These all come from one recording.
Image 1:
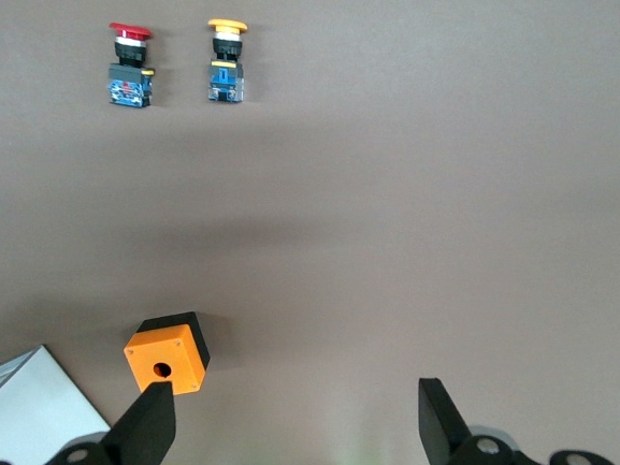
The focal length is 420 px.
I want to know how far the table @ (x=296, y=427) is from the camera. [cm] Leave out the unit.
60.8
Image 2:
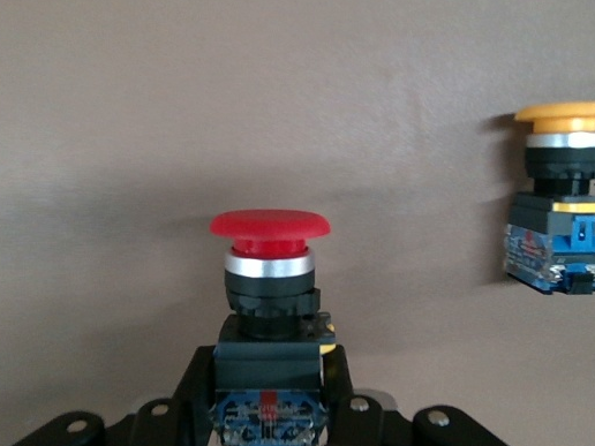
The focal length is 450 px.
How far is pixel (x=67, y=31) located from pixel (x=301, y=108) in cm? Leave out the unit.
10.6
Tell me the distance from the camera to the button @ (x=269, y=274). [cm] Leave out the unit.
14.0
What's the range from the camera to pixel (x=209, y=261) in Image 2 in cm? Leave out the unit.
20.4
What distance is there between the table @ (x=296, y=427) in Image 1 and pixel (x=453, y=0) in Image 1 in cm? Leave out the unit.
58.4
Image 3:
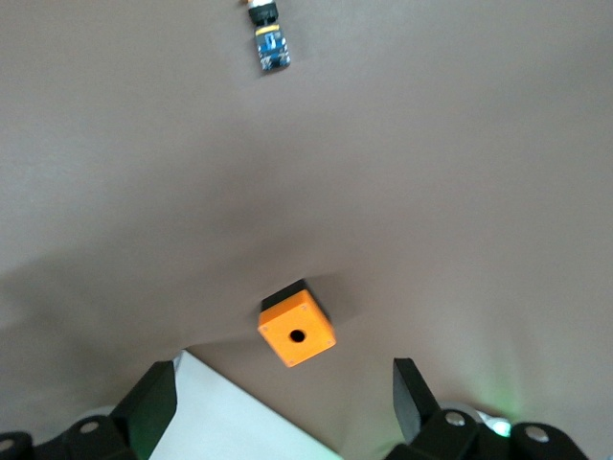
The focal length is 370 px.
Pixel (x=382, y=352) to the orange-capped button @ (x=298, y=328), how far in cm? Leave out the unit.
17.5
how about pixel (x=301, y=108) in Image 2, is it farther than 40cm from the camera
No
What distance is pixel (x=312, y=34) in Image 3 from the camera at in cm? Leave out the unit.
40.2
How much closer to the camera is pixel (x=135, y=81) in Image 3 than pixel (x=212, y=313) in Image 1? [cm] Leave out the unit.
13.5
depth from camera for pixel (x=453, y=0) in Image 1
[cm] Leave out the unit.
42.2
